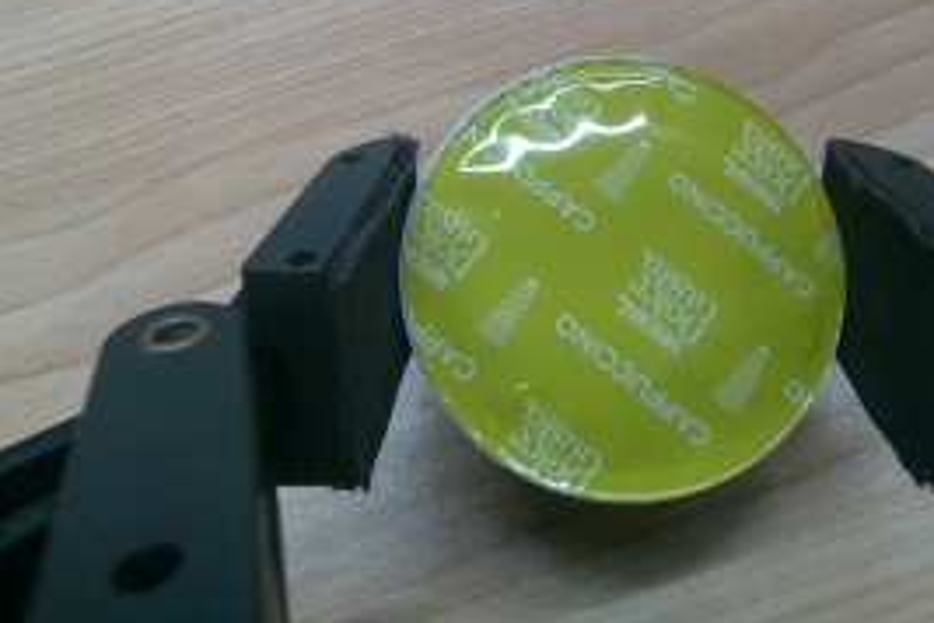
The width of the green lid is forty-eight millimetres.
